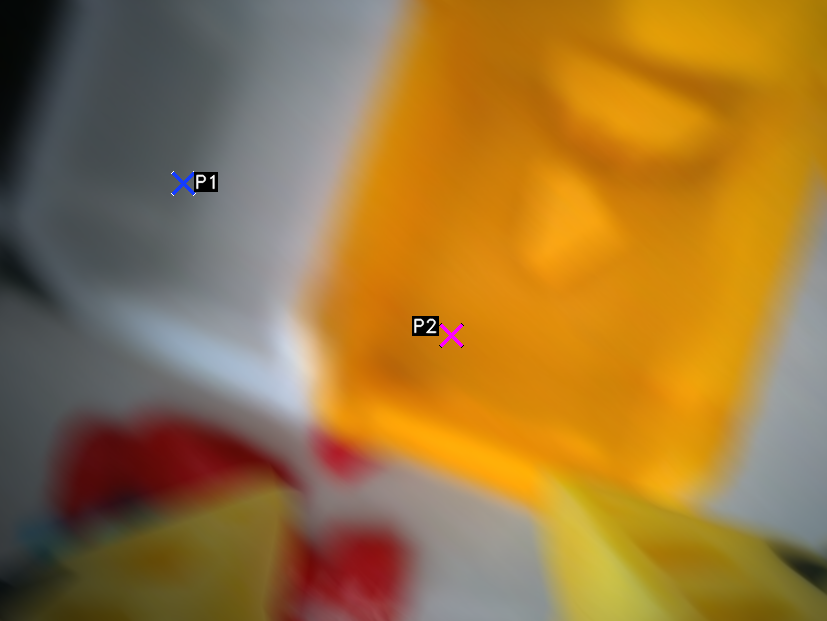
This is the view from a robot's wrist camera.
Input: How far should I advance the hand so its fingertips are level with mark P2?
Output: Around 5 inches to go.
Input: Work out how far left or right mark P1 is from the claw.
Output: Just about 4 inches to the left.
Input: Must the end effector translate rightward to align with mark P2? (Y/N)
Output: Y
